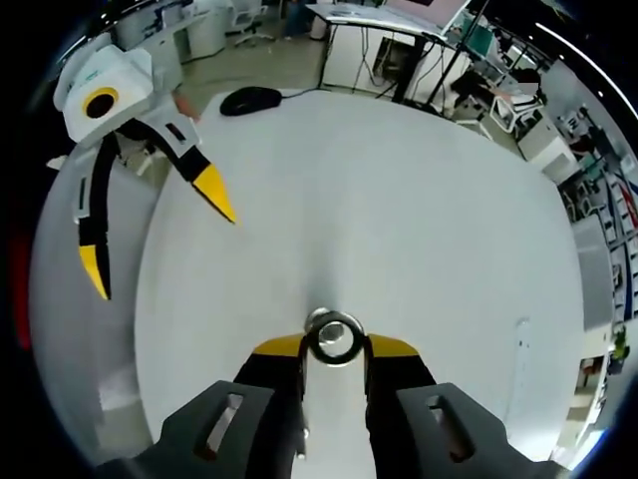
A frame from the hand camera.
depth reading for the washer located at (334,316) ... 11.9 cm
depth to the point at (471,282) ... 24.1 cm
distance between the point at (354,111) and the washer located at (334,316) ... 35.0 cm
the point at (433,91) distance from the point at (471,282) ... 186.2 cm
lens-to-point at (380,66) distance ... 162.2 cm
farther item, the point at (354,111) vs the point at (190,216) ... the point at (354,111)
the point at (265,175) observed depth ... 25.4 cm
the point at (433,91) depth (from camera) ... 129.6 cm
